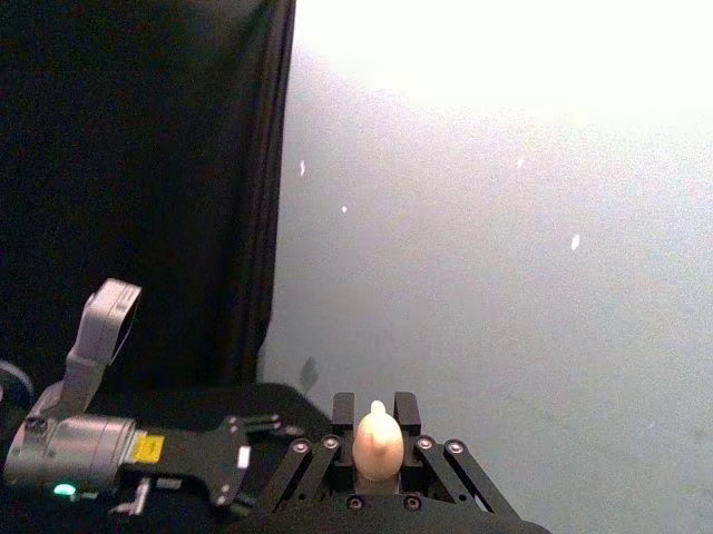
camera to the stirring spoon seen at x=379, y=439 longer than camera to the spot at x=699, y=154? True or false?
false
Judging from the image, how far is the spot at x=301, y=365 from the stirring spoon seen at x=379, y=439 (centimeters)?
~77.7 centimeters
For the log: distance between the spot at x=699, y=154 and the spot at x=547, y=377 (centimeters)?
~24.3 centimeters
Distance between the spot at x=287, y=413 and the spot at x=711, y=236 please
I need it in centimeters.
~65.3 centimeters
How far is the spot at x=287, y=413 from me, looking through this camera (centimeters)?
~77.6 centimeters
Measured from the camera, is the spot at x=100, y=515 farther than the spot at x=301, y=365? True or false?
false
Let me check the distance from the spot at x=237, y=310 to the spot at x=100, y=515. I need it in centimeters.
~53.7 centimeters
